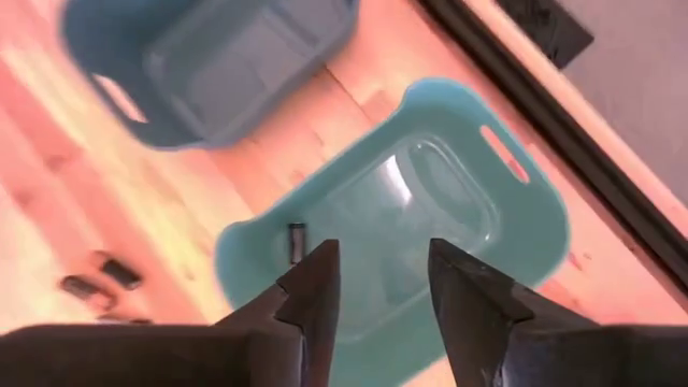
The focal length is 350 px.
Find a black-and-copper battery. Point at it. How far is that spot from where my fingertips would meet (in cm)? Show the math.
Where the fingertips would meet: pixel (382, 257), depth ≈ 10.9 cm
Black-and-copper battery: pixel (75, 284), depth ≈ 30.9 cm
Ahead = object depth − fingertip depth = 30.9 − 10.9 = 20.0 cm
Right of the fingertips ≈ -25.3 cm
Down from the fingertips ≈ 5.9 cm
Total distance = √(ahead² + right² + down²) = √(20.0² + (-25.3)² + 5.9²) = 32.8 cm
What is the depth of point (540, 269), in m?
0.217
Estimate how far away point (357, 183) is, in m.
0.293
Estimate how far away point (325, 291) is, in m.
0.079
